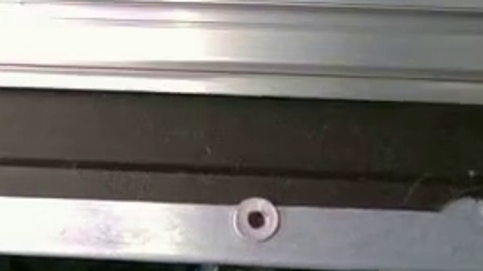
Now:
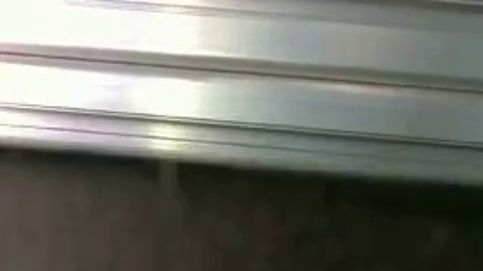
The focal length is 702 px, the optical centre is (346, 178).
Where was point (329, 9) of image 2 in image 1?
out of view
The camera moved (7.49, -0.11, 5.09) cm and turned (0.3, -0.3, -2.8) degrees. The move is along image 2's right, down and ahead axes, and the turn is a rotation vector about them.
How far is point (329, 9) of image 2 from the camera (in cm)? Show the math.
Same point in image 1: out of view, so can't triangulate
Estimated depth ≈ 20.9 cm
